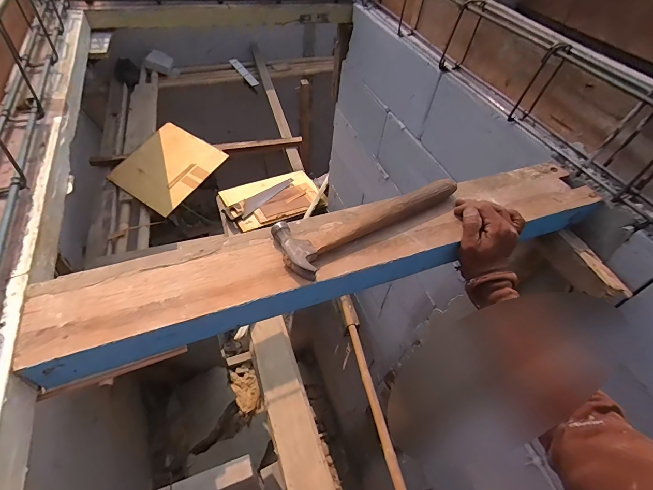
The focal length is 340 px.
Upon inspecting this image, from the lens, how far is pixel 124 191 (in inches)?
80.31

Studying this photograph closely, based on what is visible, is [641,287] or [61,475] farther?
[61,475]

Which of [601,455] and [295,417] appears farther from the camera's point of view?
[295,417]

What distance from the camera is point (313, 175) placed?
7.473ft

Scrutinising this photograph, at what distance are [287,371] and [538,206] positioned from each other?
1116 millimetres

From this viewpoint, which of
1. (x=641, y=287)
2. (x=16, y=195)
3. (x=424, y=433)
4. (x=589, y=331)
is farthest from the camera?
(x=424, y=433)

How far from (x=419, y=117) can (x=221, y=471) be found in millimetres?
1417

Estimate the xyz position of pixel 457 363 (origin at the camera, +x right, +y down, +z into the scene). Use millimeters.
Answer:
(457, 412, 1170)

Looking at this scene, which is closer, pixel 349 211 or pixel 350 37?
pixel 349 211

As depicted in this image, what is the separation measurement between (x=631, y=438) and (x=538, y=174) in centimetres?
42.0

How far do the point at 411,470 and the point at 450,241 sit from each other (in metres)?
1.554

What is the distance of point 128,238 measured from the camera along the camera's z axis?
1.817 m

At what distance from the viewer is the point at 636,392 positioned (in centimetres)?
56.3

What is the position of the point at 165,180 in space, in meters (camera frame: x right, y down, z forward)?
(-0.988, -0.395, 2.060)

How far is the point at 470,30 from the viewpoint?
0.808 meters

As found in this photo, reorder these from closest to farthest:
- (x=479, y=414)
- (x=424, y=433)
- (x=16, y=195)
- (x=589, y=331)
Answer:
(x=16, y=195) < (x=589, y=331) < (x=479, y=414) < (x=424, y=433)

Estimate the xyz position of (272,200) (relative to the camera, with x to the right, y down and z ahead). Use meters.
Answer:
(-0.298, -0.247, 1.873)

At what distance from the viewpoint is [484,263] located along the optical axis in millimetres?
472

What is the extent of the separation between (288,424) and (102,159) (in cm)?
196.9

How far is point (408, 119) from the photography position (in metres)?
1.029

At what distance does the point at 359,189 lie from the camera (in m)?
1.446

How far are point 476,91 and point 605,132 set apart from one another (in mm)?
276

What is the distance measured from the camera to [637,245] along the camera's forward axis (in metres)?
0.534
